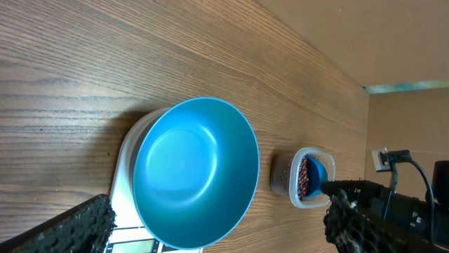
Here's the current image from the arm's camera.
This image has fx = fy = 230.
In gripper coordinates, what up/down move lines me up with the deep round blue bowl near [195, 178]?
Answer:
It's 5.2 inches down in the gripper's frame.
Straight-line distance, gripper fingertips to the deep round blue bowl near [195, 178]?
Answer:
Close to 9.0 inches.
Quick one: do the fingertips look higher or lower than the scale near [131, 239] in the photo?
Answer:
The fingertips are higher in the photo.
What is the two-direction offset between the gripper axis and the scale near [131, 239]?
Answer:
Shift 4.6 inches left and 6.9 inches down.
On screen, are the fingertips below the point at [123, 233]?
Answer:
No.
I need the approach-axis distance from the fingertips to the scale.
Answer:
It's 4.7 inches.
